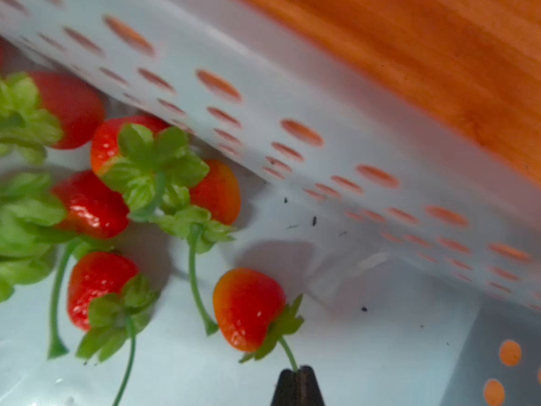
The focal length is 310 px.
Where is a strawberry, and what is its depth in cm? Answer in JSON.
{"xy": [256, 318], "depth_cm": 10.8}
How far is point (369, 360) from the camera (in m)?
0.124
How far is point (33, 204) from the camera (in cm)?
8.8
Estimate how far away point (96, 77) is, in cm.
9.3
